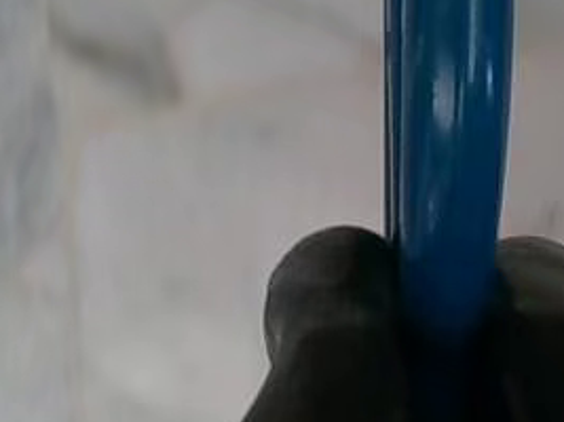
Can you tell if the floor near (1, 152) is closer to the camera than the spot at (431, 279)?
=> Nope
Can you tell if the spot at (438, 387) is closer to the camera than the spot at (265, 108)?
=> Yep
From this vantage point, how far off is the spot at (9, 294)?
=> Roughly 683 millimeters
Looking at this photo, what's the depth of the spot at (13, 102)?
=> Roughly 674 millimeters
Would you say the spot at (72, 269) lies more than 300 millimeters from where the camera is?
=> Yep
